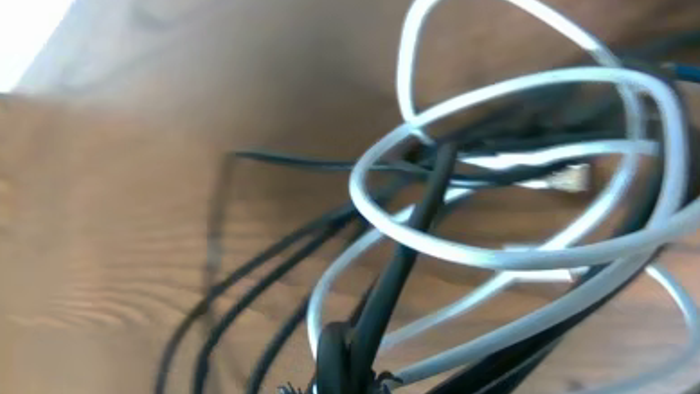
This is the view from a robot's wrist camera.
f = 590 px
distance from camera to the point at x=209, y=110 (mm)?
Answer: 381 mm.
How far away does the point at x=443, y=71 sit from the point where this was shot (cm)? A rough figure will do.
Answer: 24 cm.
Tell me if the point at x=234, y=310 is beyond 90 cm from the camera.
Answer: No.
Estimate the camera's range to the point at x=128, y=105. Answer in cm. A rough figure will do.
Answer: 48 cm.
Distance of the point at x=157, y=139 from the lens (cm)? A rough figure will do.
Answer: 44 cm.
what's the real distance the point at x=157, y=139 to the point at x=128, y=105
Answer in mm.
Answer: 68 mm.
